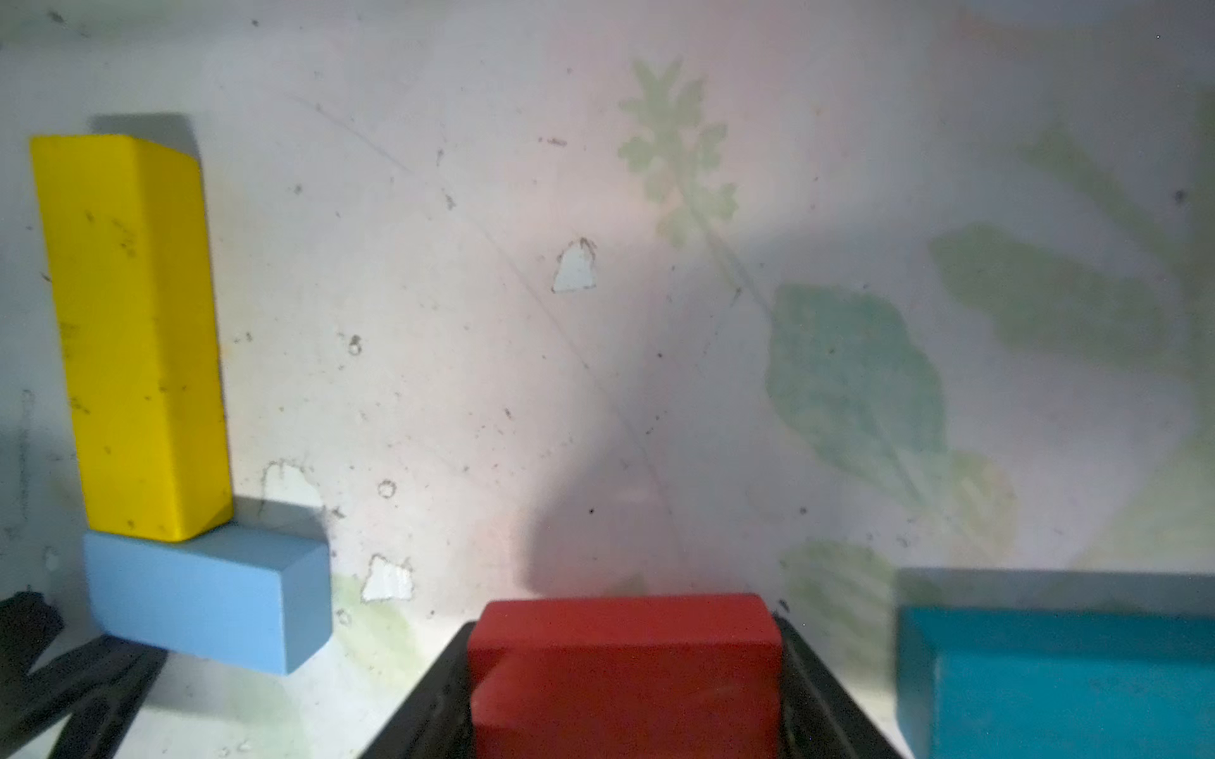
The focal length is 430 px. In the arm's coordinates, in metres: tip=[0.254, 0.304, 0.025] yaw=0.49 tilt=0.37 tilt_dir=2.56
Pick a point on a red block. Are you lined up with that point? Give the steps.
Red block: pixel (601, 678)
Spot straight below the gripper: (612, 632)
Gap right in the picture ≈ 0.000 m
Gap up in the picture ≈ 0.002 m
Picture right, in the arm's axes = (cos(yaw), sin(yaw)) = (cos(0.49), sin(0.49)) = (0.882, 0.471)
Picture up, in the arm's axes = (-sin(yaw), cos(yaw)) = (-0.471, 0.882)
Move = gap right × picture right + gap up × picture up = 0.000 × (0.882, 0.471) + 0.002 × (-0.471, 0.882) = (-0.001, 0.002) m
Target = tip + move = (0.254, 0.304) + (-0.001, 0.002) = (0.253, 0.306) m
Distance to move = √((-0.001)² + 0.002²) = 0.002 m
Lined up (within 0.02 m)? 0.002 < 0.02, so yes
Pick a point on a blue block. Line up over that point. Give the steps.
Blue block: pixel (225, 596)
Spot straight below the gripper: (612, 632)
Gap right in the picture ≈ -0.096 m
Gap up in the picture ≈ 0.000 m
Picture right, in the arm's axes = (cos(yaw), sin(yaw)) = (cos(0.49), sin(0.49)) = (0.882, 0.471)
Picture up, in the arm's axes = (-sin(yaw), cos(yaw)) = (-0.471, 0.882)
Move = gap right × picture right + gap up × picture up = -0.096 × (0.882, 0.471) + 0.000 × (-0.471, 0.882) = (-0.085, -0.045) m
Target = tip + move = (0.254, 0.304) + (-0.085, -0.045) = (0.169, 0.259) m
Distance to move = √((-0.085)² + (-0.045)²) = 0.096 m
Lined up before moving (within 0.02 m)? 0.096 ≥ 0.02, so no
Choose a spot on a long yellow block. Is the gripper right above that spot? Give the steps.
Long yellow block: pixel (120, 188)
Spot straight below the gripper: (612, 632)
Gap right in the picture ≈ -0.110 m
Gap up in the picture ≈ 0.091 m
Picture right, in the arm's axes = (cos(yaw), sin(yaw)) = (cos(0.49), sin(0.49)) = (0.882, 0.471)
Picture up, in the arm's axes = (-sin(yaw), cos(yaw)) = (-0.471, 0.882)
Move = gap right × picture right + gap up × picture up = -0.110 × (0.882, 0.471) + 0.091 × (-0.471, 0.882) = (-0.140, 0.028) m
Target = tip + move = (0.254, 0.304) + (-0.140, 0.028) = (0.114, 0.332) m
Distance to move = √((-0.140)² + 0.028²) = 0.143 m
Lined up (within 0.02 m)? 0.143 ≥ 0.02, so no
